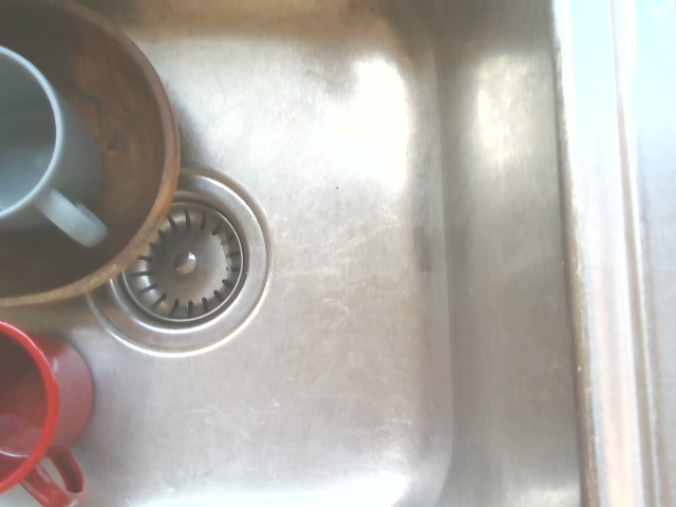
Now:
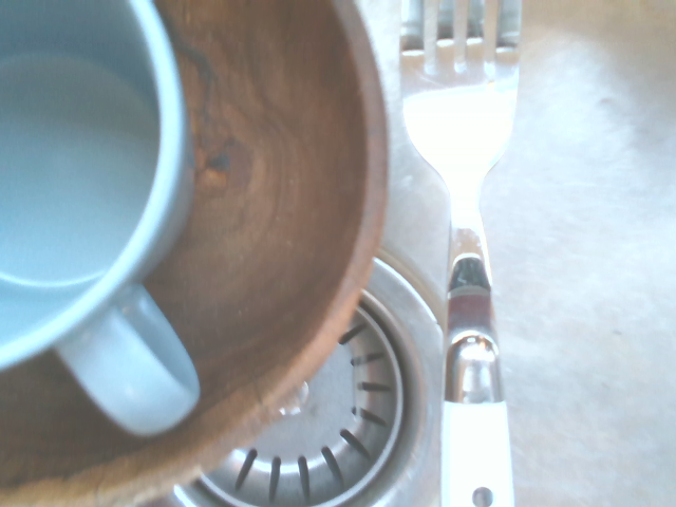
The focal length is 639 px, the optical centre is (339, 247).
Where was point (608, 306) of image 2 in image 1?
[319, 172]
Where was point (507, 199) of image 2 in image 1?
[258, 130]
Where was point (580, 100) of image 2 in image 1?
[280, 74]
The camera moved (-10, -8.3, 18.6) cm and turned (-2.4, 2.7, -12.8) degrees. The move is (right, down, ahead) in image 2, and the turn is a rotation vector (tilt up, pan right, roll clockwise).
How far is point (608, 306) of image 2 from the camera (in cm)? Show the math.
In image 1: (319, 172)
Lens distortion: small
Without the rotation = (319, 172) rotated by (2.4, -2.7, 12.8) degrees = (309, 139)
Parallax in x = 309 - 608 = -299 px
Pixels from centre = 309 - 339 = -30 px
Depth = (focal length * move right - pixels from centre * move ahead) / parallax = (639 * (-10) - (-30) * 18.6) / (-299) = (-6390 - (-558)) / (-299) = -5832 / (-299) = 19.5 cm
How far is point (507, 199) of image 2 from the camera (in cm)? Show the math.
In image 1: (258, 130)
Lens distortion: small
Without the rotation = (258, 130) rotated by (2.4, -2.7, 12.8) degrees = (258, 83)
Parallax in x = 258 - 507 = -249 px
Pixels from centre = 258 - 339 = -81 px
Depth = (focal length * move right - pixels from centre * move ahead) / parallax = (639 * (-10) - (-81) * 18.6) / (-249) = (-6390 - (-1506.6)) / (-249) = -4883.4 / (-249) = 19.6 cm
